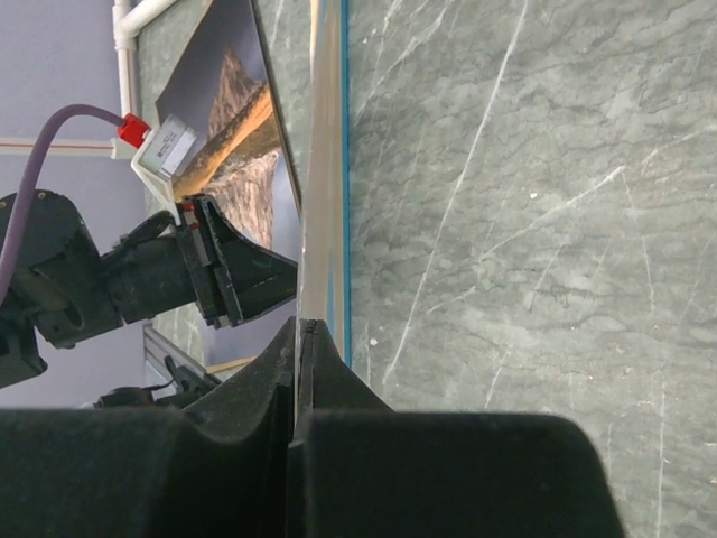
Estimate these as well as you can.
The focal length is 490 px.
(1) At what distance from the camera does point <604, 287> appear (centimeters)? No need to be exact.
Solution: 25 cm
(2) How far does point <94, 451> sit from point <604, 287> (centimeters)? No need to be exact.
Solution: 26 cm
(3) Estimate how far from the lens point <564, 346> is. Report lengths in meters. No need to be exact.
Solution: 0.27 m
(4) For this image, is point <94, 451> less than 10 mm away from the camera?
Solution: no
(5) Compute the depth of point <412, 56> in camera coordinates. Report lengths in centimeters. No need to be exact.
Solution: 33 cm
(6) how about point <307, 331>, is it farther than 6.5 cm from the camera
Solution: yes
